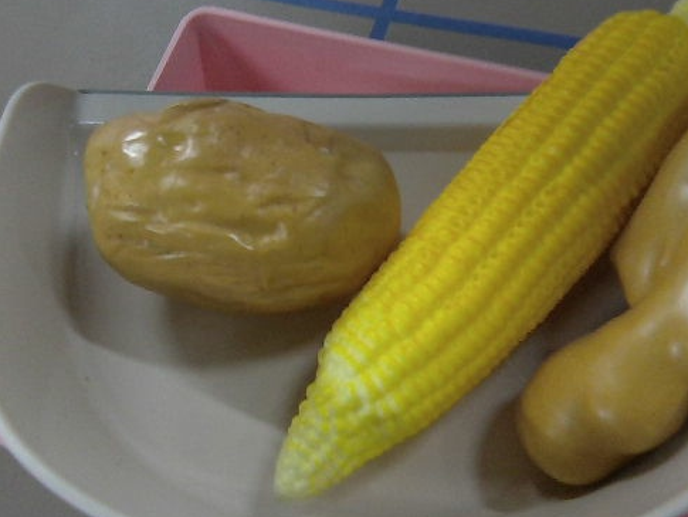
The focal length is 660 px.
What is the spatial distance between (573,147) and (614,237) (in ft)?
0.094

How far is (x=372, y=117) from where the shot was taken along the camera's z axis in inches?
9.39

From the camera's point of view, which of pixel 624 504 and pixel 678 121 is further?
pixel 678 121

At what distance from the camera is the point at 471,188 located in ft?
0.601

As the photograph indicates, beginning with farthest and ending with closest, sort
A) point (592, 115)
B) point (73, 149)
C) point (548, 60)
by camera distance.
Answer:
point (548, 60) → point (73, 149) → point (592, 115)

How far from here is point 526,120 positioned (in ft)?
0.616

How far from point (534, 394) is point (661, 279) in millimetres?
43

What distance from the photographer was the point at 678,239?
0.162 m

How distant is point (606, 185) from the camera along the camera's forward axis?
17.8cm

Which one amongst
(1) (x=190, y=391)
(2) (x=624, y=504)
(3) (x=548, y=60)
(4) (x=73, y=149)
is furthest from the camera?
(3) (x=548, y=60)

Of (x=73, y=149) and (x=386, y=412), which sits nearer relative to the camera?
(x=386, y=412)

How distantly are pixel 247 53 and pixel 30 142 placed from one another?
0.174 metres

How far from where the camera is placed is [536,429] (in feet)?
0.562

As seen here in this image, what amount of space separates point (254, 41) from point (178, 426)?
0.233 m

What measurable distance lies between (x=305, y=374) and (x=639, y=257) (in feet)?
0.327

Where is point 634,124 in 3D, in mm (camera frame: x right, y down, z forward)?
(79, -36, 179)

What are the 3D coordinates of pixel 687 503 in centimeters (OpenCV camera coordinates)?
(7.6, 5.5, 14.7)

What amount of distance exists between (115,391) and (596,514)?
5.46 inches

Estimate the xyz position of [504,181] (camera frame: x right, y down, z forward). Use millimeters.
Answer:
(43, -21, 179)

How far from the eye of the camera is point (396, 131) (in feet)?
0.779

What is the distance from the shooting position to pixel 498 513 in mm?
177

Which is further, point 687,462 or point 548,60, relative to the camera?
point 548,60

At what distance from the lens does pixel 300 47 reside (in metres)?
0.348
